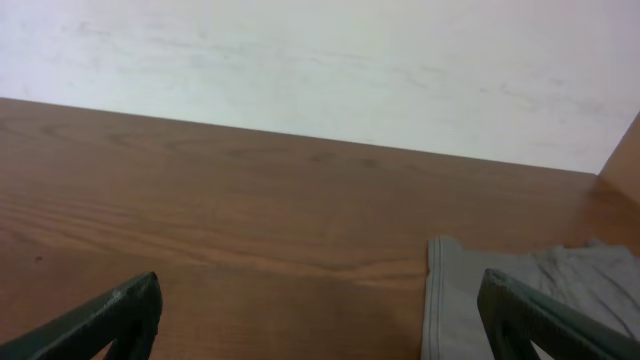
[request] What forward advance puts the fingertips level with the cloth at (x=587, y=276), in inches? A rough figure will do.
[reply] Around 7 inches forward.
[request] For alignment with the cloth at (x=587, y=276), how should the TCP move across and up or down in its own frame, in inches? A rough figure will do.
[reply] You'd move 10 inches to the right and 6 inches down.
